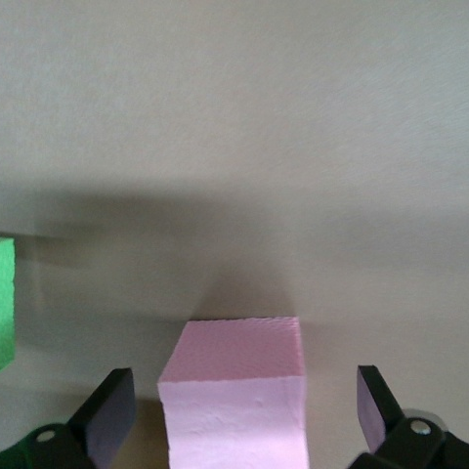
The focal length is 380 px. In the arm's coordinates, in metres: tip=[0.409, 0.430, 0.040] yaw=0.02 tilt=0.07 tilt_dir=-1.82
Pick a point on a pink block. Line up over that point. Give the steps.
Pink block: at (236, 357)
Spot straight below the gripper: (246, 373)
Offset right in the picture: about -0.004 m
Offset up in the picture: about 0.007 m
Picture right, in the arm's axes = (cos(yaw), sin(yaw)) = (cos(0.02), sin(0.02)) = (1.000, 0.020)
Picture up, in the arm's axes = (-sin(yaw), cos(yaw)) = (-0.020, 1.000)
Move = offset right * picture right + offset up * picture up = -0.004 * (1.000, 0.020) + 0.007 * (-0.020, 1.000) = (-0.004, 0.007) m
Goal = tip + move = (0.409, 0.430) + (-0.004, 0.007) = (0.405, 0.437) m
Length of the move = sqrt((-0.004)^2 + 0.007^2) = 0.008 m
Lined up before the move (within 0.02 m)? 0.008 < 0.02, so yes
